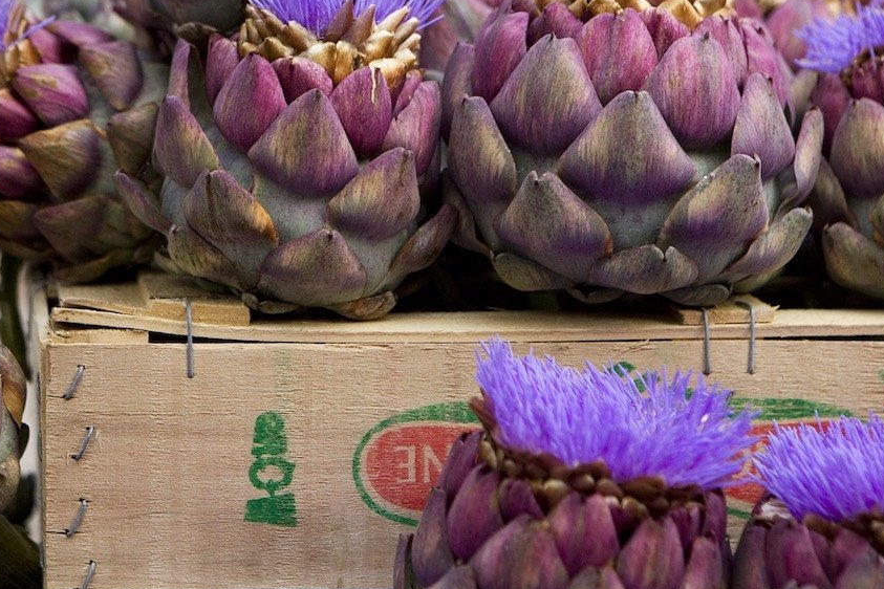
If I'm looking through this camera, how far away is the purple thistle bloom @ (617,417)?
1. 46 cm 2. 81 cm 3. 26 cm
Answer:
2.
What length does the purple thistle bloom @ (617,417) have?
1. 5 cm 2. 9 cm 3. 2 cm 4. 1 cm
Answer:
2.
